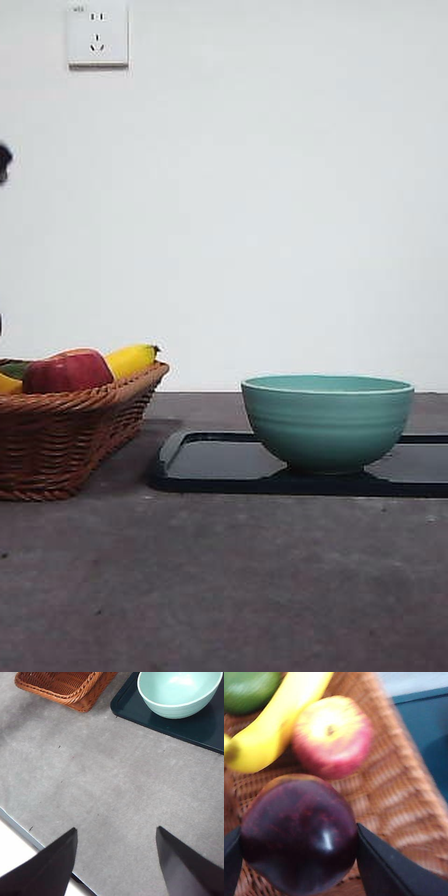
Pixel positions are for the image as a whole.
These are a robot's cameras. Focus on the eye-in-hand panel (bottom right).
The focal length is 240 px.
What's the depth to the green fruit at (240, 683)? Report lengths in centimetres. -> The depth is 23.1 centimeters.
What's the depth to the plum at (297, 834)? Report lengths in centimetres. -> The depth is 9.4 centimeters.
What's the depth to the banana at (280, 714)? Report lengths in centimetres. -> The depth is 22.3 centimeters.
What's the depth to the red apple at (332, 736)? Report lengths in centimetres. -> The depth is 19.5 centimeters.
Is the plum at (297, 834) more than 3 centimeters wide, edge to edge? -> Yes
